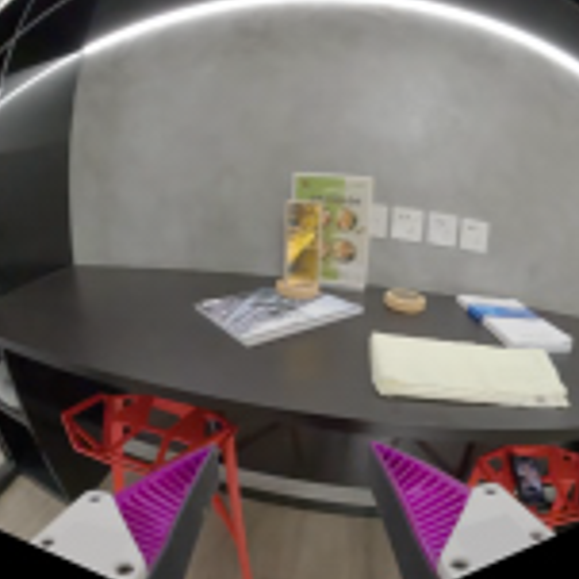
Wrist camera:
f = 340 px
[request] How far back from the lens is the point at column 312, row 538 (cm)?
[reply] It's about 108.1 centimetres away.
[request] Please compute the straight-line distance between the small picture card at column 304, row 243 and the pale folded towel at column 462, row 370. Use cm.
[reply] They're about 44.3 centimetres apart.
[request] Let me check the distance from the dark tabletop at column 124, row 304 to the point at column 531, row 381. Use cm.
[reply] That's roughly 86.3 centimetres.
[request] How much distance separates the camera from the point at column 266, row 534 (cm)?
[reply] About 109.4 centimetres.
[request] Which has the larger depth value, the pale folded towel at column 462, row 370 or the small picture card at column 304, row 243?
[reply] The farther one is the small picture card.
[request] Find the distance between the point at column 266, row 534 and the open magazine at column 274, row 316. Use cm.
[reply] Best guess: 102.7 centimetres.
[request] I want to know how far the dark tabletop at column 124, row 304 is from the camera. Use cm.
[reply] Roughly 74.3 centimetres.
